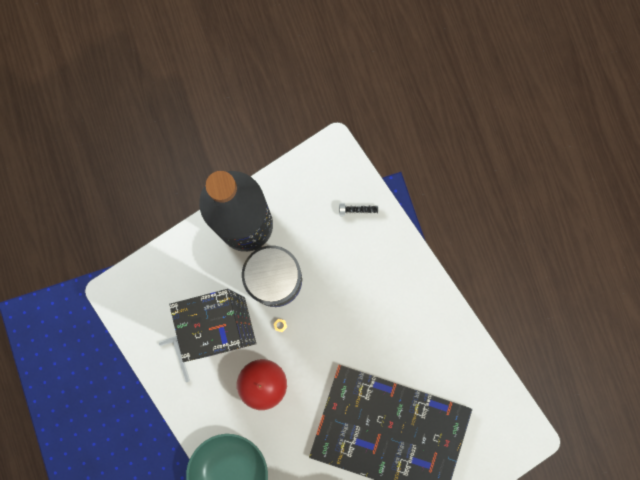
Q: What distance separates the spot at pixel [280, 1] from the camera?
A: Approximately 80.8 inches.
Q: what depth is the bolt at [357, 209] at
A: The bolt at [357, 209] sits about 43.8 inches away.
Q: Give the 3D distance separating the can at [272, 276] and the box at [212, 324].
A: About 5.4 inches apart.
